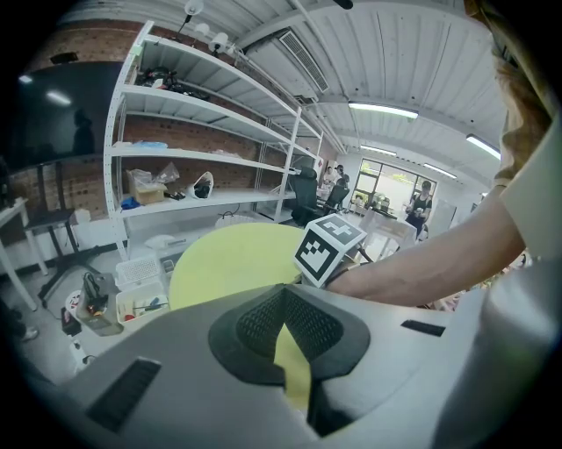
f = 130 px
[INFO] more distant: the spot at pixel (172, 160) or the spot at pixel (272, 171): the spot at pixel (272, 171)
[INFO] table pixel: (232, 264)
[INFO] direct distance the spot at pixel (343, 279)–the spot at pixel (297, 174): 1.77 metres
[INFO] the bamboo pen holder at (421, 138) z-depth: no bamboo pen holder visible
